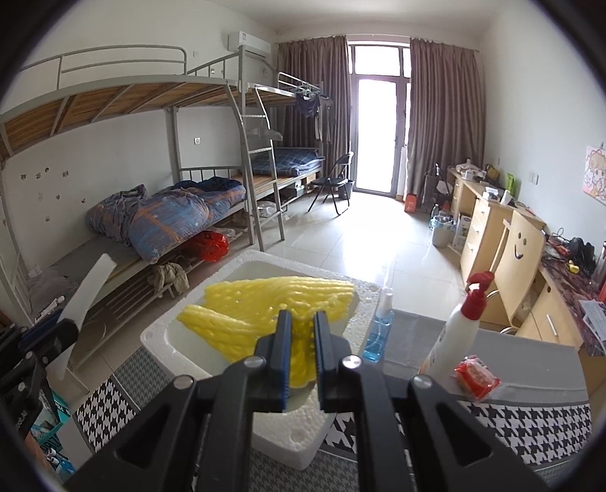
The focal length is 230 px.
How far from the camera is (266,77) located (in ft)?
9.307

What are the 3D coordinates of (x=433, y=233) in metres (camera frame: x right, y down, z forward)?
(1.309, -0.247, 2.073)

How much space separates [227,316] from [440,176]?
2997mm

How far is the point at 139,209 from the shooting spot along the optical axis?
3.362 ft

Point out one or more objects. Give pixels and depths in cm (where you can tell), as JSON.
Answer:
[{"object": "yellow foam net", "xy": [273, 303]}, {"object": "open white foam box", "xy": [166, 333], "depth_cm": 17.0}, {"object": "tabletop", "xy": [530, 416]}]

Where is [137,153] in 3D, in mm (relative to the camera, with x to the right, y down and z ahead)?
(-1533, -969, 1577)

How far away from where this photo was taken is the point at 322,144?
10.120ft

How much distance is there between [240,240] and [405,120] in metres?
2.814

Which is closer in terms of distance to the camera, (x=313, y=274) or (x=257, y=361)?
(x=257, y=361)

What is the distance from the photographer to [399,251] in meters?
2.004

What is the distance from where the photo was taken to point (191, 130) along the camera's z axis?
205.7cm

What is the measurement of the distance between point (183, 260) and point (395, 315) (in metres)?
1.609

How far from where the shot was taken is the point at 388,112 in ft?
9.022

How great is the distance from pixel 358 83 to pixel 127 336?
3977 millimetres

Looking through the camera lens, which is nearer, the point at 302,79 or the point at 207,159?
the point at 207,159

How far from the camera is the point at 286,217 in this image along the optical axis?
2.653m

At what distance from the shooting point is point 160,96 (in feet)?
3.868

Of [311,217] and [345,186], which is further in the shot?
[345,186]
